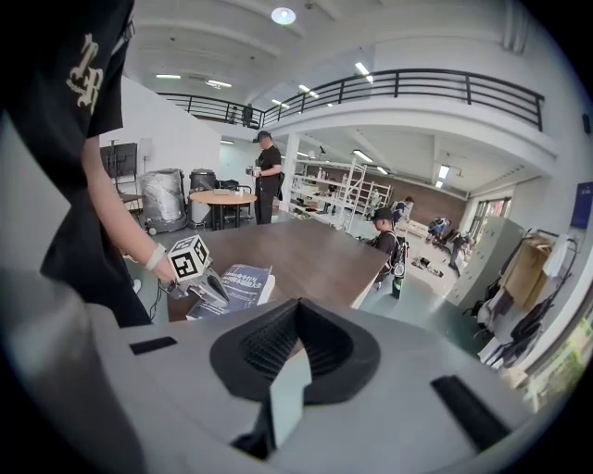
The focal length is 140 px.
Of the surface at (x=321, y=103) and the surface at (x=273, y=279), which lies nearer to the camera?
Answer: The surface at (x=273, y=279).
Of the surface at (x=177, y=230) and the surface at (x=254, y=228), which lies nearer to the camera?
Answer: The surface at (x=254, y=228).
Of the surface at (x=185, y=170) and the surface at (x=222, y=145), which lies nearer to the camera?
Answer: The surface at (x=185, y=170).
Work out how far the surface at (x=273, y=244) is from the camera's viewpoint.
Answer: ~0.8 meters.
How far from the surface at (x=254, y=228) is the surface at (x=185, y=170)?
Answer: ~3.7 meters.
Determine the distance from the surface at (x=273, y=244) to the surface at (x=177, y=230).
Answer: ~2.5 meters.
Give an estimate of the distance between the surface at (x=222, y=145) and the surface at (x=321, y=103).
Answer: ~4.3 meters.
